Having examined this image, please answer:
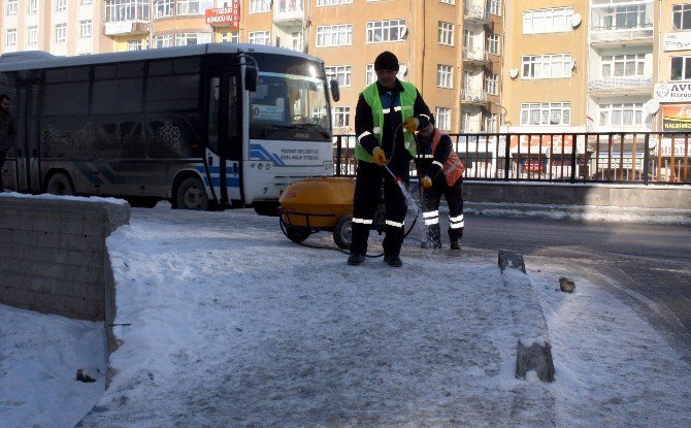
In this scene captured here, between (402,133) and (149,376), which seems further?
(402,133)

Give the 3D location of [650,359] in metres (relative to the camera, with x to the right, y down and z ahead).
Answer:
(1.96, 0.94, 5.95)

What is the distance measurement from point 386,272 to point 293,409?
11.3 feet

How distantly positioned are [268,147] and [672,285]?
9219 millimetres

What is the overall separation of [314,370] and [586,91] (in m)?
59.5

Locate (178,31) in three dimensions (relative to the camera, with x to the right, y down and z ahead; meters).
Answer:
(-14.10, -15.45, 78.31)

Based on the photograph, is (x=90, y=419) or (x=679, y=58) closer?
(x=90, y=419)

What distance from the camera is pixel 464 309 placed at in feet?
21.4

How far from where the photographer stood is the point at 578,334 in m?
6.54

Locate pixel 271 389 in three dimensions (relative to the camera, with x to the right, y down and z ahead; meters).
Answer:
(-0.40, 0.96, 5.08)

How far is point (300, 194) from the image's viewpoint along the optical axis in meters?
9.93

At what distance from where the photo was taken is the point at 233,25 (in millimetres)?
74375

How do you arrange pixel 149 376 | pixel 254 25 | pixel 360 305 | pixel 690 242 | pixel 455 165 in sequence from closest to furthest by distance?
pixel 149 376 < pixel 360 305 < pixel 455 165 < pixel 690 242 < pixel 254 25

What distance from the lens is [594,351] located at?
608 cm

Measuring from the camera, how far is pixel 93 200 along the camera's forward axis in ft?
32.0

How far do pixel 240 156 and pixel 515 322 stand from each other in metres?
11.0

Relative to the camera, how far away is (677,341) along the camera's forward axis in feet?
21.4

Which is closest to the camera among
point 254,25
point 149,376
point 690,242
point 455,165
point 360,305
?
point 149,376

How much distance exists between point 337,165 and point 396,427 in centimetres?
1816

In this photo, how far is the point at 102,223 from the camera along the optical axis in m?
9.52

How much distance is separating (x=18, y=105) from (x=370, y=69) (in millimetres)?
46794

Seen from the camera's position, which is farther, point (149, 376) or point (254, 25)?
point (254, 25)

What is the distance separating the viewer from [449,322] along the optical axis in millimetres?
6160
